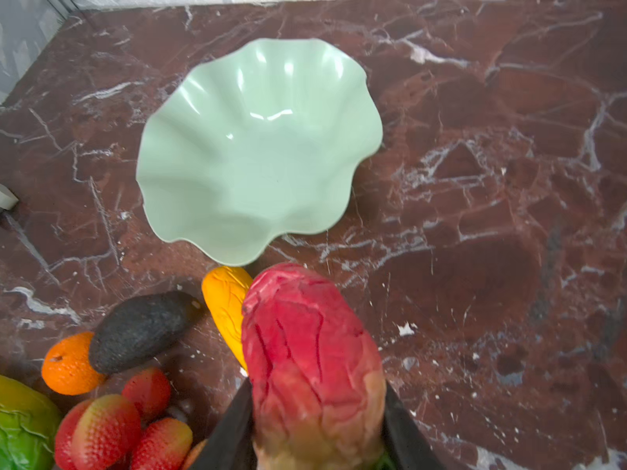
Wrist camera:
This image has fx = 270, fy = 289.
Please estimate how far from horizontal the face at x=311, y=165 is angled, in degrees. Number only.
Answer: 6
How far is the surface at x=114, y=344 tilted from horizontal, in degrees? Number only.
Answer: 16
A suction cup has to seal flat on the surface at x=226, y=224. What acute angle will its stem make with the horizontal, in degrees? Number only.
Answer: 39
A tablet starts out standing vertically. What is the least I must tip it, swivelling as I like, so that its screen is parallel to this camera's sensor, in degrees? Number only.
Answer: 66
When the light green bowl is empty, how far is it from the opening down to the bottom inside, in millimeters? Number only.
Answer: 57
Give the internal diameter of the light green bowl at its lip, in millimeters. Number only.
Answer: 208
